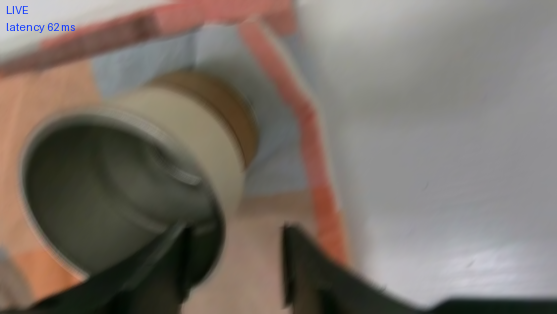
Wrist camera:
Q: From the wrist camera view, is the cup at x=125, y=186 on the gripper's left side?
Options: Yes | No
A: Yes
